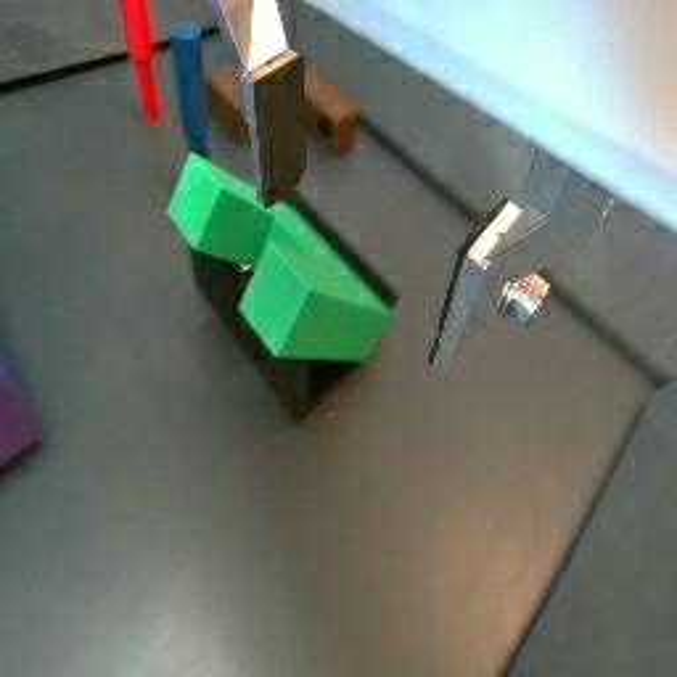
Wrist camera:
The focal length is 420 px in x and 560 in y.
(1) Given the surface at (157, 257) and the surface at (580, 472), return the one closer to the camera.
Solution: surface at (580, 472)
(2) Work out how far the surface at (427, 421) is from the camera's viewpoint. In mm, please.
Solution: 272
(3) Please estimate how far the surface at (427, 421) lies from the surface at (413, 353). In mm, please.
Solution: 43
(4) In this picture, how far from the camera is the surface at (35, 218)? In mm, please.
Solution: 321
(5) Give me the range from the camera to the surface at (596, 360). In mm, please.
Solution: 317
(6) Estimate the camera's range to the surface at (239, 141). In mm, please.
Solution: 400
